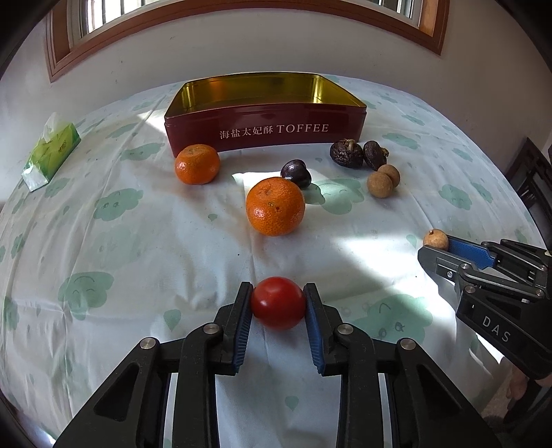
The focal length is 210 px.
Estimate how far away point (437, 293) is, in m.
0.128
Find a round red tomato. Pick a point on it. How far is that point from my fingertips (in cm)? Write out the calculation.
Where the fingertips would meet: pixel (277, 288), depth ≈ 13.1 cm
Round red tomato: pixel (278, 304), depth ≈ 9.8 cm
Ahead = object depth - fingertip depth = 9.8 - 13.1 = -3.3 cm
Right of the fingertips ≈ 0.1 cm
Down from the fingertips ≈ -0.1 cm
Distance = √(ahead² + right² + down²) = √((-3.3)² + 0.1² + (-0.1)²) = 3.3 cm
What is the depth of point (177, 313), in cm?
11.6
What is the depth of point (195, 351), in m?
0.063
